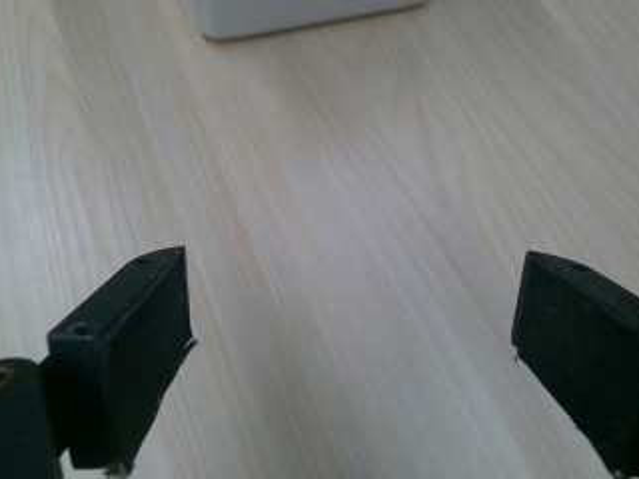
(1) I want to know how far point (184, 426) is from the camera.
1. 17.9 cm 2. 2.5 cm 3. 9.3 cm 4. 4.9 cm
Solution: 1.
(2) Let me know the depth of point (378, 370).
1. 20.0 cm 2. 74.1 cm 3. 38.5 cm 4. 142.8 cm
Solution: 1.
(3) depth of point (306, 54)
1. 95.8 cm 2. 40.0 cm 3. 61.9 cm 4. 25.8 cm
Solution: 4.
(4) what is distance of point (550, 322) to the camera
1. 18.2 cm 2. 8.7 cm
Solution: 2.
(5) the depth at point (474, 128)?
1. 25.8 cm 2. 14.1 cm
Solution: 1.
